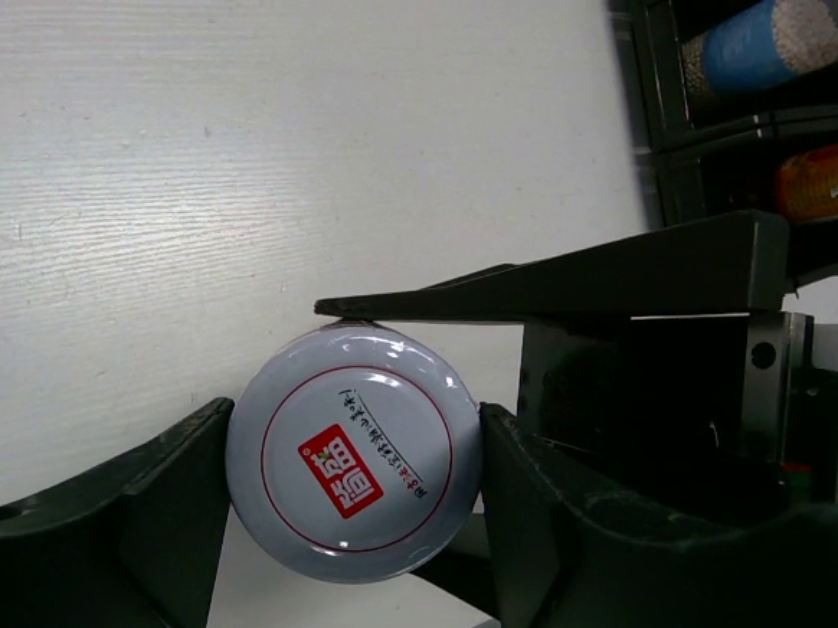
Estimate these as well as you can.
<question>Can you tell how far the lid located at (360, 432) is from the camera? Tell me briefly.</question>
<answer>12.8cm.</answer>
